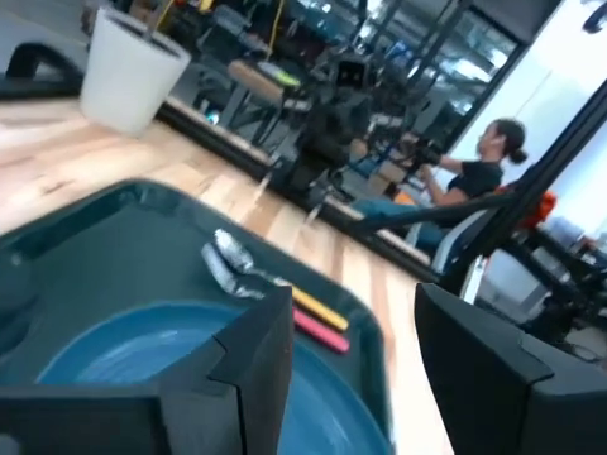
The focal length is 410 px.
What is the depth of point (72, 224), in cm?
37.1
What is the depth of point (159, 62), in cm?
56.2
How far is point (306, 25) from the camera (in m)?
3.786
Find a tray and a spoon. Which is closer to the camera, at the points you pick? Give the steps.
Tray: at (111, 250), depth ≈ 38.8 cm
Spoon: at (232, 250), depth ≈ 48.8 cm
Comparison: 38.8 < 48.8
Closer: tray
